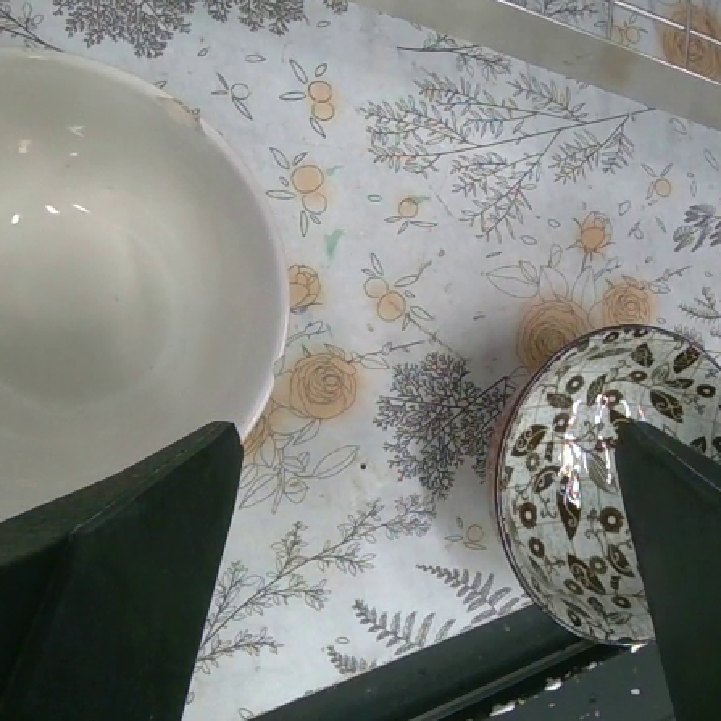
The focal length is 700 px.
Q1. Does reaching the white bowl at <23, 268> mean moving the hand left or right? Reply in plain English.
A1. Left, no doubt.

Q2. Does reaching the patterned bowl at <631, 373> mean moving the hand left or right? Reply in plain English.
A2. Right, no doubt.

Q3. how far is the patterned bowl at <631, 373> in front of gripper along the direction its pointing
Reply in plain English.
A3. Roughly 96 mm ahead of the tips.

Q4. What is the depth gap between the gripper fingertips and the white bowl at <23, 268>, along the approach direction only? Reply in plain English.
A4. 69 mm ahead.

